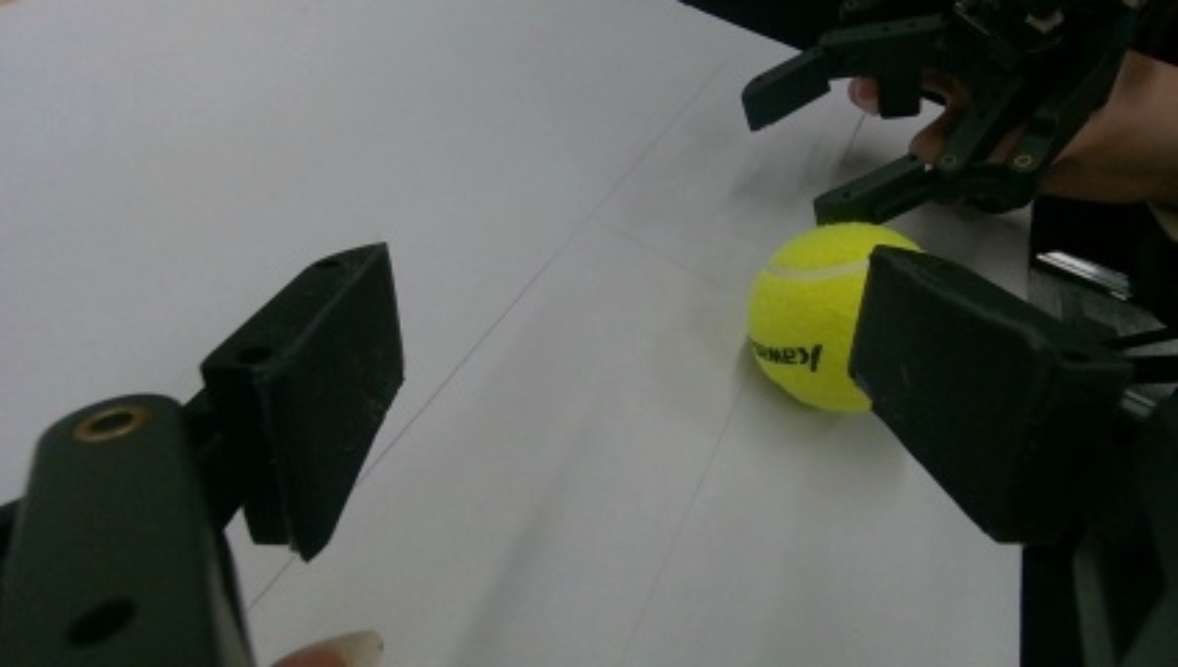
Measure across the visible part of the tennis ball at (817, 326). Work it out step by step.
Physical size ≈ 6.1 cm
Opposite edges: (795, 397), (849, 224)
Apparent size = sqrt((849 - 795)^2 + (397 - 224)^2) = 181 px
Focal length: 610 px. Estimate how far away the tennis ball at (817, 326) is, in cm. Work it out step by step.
Distance from the camera = focal length * physical size / apparent size = 610 * 6.1 / 181 = 20.6 cm
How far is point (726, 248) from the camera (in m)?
0.279
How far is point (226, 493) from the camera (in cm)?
7.1
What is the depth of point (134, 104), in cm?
26.7
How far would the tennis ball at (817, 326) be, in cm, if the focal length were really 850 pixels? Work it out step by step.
Distance from the camera = focal length * physical size / apparent size = 850 * 6.1 / 181 = 28.6 cm
